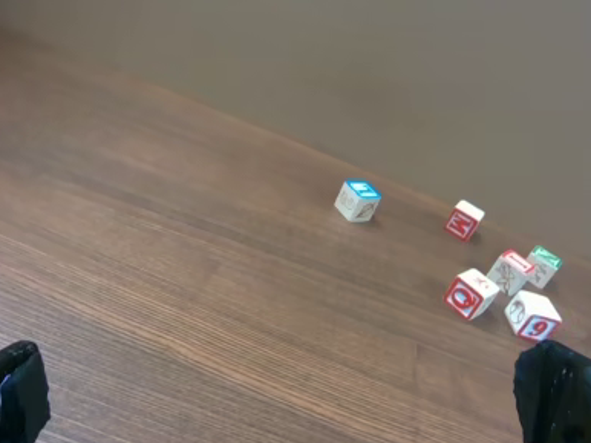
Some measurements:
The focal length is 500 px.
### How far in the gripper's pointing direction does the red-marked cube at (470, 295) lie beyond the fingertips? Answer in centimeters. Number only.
27.2

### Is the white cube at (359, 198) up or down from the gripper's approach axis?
down

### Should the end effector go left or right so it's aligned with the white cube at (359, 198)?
right

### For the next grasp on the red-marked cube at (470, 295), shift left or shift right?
right

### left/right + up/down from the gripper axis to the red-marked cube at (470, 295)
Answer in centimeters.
15.3 to the right and 19.4 down

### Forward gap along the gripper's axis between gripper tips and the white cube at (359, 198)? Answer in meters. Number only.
0.371

